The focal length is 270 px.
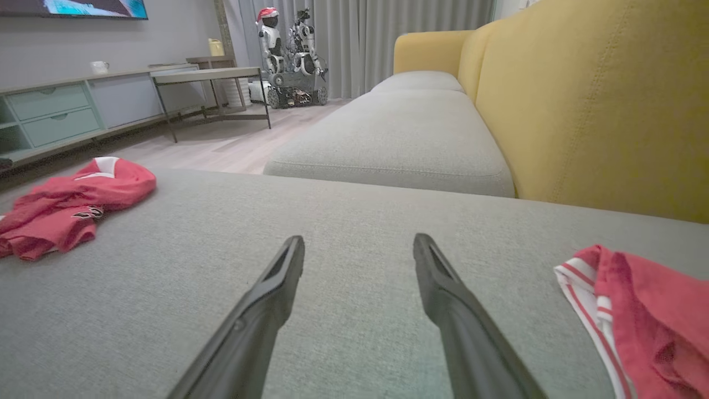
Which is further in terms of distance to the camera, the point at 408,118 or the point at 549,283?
the point at 408,118

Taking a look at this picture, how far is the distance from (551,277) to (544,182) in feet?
1.114

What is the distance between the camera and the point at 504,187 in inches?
20.83

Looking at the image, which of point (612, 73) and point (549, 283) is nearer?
point (549, 283)

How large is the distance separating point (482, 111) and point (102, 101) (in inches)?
93.27

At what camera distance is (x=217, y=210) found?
12.94 inches

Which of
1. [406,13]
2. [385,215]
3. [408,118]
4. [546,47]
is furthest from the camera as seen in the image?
[406,13]

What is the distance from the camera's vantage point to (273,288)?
82 mm

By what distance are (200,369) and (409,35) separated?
10.071 feet

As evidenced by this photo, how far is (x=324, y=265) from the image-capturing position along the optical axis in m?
0.230

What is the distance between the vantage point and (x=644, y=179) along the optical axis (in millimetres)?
390

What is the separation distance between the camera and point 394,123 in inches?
27.97

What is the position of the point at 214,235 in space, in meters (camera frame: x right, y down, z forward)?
(-0.144, 0.014, 0.279)

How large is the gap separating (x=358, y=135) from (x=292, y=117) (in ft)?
7.539

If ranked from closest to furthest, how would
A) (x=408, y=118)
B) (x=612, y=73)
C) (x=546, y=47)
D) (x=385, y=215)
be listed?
(x=385, y=215)
(x=612, y=73)
(x=546, y=47)
(x=408, y=118)

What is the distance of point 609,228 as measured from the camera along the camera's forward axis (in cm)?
28.0

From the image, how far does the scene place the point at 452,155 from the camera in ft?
1.825

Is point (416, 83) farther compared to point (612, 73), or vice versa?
point (416, 83)

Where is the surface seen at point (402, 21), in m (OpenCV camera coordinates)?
(0.553, -2.292, 3.079)

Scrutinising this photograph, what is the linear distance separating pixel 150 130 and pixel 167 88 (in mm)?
477

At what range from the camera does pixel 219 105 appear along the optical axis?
2651mm

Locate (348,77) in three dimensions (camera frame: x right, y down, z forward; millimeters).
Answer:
(-85, -1872, 3516)

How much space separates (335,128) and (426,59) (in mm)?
2240
